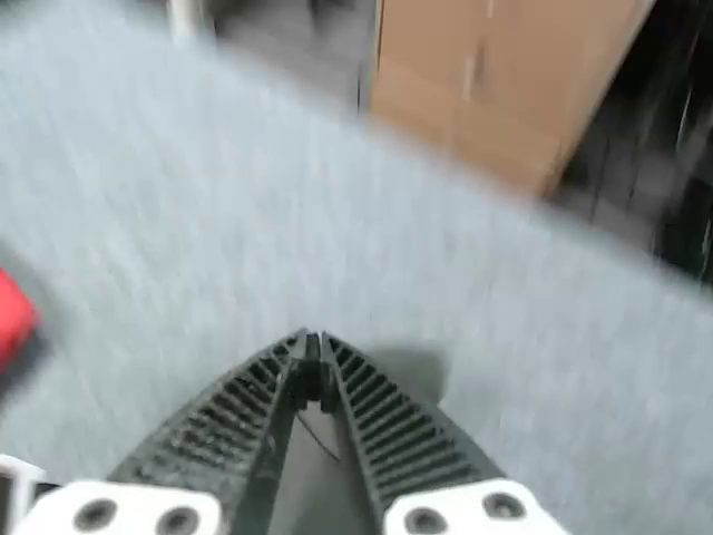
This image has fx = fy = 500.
**What's the camera depth reading for the point at (637, 89), in cm? Just the number.**
148.9

**Is the gap between the camera and the point at (82, 137) smaller than 75cm? (Y/N)**
Y

**depth check: the point at (591, 182) beyond the point at (205, 312)? (Y/N)**
Y

**Kindly provide the distance between the point at (82, 137) and the point at (591, 182). Give it in cm. Just the number.**
126.4

**Camera-to-point at (49, 66) range, in cm? Just the number.**
56.9

**In this picture, how far from the camera is the point at (169, 505), in cm? Just the number.**
7.3

**At what distance from the camera does the point at (204, 501) appear, in cm? Just the number.**
7.4

**The point at (49, 66) and the point at (169, 505): distance, in cm? Just the number.**
63.8

